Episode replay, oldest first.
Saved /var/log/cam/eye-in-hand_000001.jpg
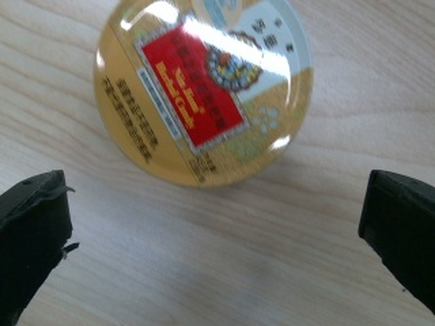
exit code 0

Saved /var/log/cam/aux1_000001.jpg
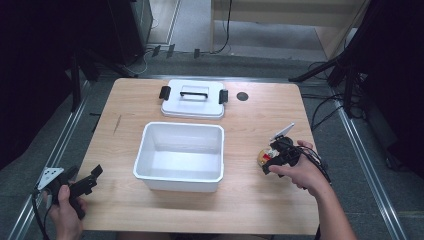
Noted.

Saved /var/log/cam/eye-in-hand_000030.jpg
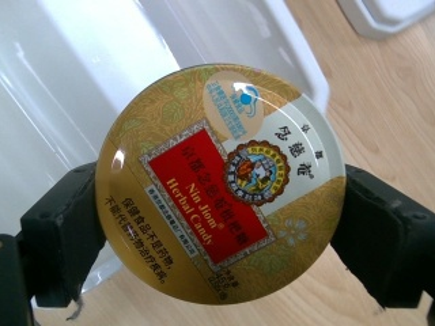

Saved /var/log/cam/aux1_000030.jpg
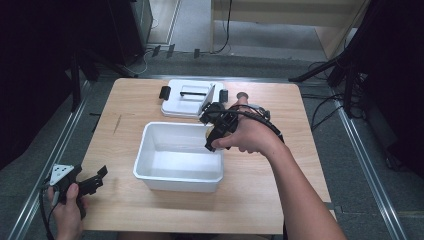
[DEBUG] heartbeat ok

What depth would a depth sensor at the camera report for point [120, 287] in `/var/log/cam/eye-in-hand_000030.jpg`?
About 266 mm.
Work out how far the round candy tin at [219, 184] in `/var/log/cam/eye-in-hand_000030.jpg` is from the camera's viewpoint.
About 75 mm.
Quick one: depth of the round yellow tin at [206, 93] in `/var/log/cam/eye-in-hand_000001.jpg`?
About 93 mm.
